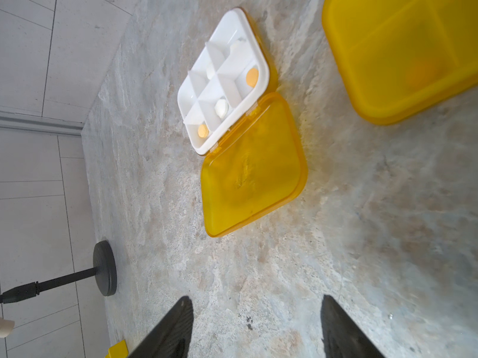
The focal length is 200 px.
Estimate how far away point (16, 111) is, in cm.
49.0
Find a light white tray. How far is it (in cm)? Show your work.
Location: (201, 92)
Opposite edges: (189, 137), (254, 37)
Size in pixels = √((254 − 189)² + (137 − 37)²) = 119 px
Real size ≈ 9.8 cm
Depth = focal length × real size / size in pixels = 200 × 9.8 / 119 = 16.5 cm
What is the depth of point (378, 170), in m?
0.110
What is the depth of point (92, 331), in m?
0.556
